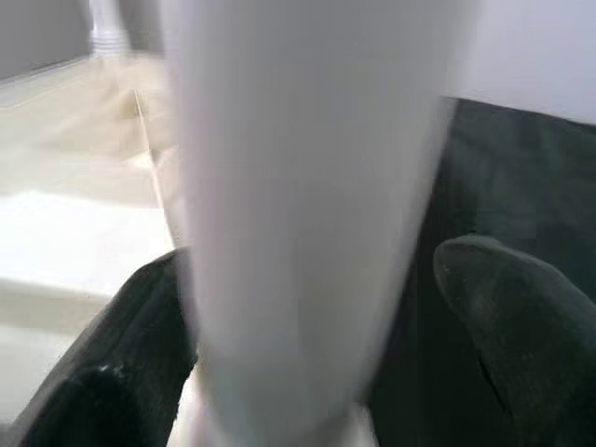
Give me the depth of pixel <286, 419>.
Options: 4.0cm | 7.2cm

7.2cm

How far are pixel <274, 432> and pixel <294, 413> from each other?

0.6cm

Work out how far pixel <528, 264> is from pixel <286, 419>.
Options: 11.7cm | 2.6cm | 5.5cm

5.5cm

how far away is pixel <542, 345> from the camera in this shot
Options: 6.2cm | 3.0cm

6.2cm

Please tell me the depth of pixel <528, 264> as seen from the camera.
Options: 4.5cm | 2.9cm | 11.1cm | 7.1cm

7.1cm

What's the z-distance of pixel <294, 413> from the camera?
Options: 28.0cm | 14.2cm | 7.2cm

7.2cm

